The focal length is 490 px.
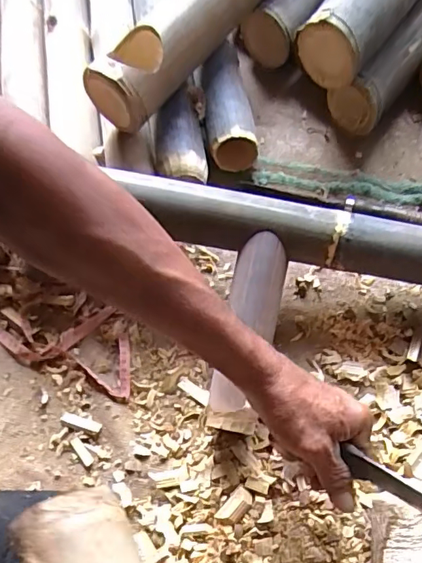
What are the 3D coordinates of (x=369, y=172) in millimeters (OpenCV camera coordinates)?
(211, -132, 632)

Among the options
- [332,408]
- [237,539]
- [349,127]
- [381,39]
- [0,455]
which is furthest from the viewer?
[349,127]

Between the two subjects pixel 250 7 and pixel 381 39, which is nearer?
pixel 381 39

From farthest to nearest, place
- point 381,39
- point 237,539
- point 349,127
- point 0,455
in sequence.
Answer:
1. point 349,127
2. point 381,39
3. point 0,455
4. point 237,539

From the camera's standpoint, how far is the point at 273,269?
494mm

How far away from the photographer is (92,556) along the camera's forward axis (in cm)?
29.0

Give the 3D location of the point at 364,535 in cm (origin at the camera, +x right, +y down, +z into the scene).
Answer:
(15.3, 25.3, 42.7)

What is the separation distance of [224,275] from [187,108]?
20.7cm

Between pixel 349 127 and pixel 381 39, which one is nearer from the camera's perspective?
pixel 381 39

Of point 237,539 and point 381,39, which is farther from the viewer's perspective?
point 381,39

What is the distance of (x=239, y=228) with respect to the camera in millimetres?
519

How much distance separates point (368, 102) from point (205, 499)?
0.508 metres

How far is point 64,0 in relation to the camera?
76.0 cm

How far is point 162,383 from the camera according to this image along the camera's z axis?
53.5 cm

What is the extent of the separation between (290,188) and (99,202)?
0.347m

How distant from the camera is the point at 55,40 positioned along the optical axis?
0.765m

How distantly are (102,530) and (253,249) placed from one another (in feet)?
0.989

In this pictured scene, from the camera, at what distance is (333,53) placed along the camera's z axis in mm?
579

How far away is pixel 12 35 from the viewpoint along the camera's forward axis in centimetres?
81.5

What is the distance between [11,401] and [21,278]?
14.7 centimetres

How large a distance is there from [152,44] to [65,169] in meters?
0.343

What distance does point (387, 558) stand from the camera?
1.223 ft

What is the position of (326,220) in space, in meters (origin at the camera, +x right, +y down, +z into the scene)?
(0.122, -0.055, 0.497)
